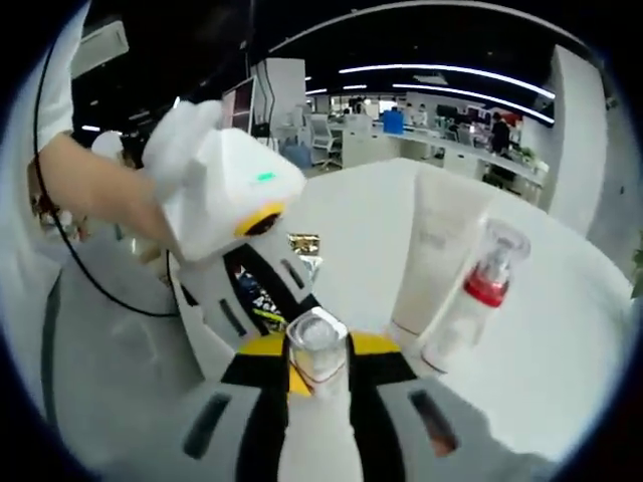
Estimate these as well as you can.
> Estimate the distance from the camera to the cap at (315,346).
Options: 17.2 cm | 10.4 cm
10.4 cm
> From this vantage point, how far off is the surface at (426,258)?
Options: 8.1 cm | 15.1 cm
15.1 cm
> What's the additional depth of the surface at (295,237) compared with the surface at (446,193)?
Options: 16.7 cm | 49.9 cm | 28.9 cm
28.9 cm
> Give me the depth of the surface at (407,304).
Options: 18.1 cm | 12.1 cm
18.1 cm
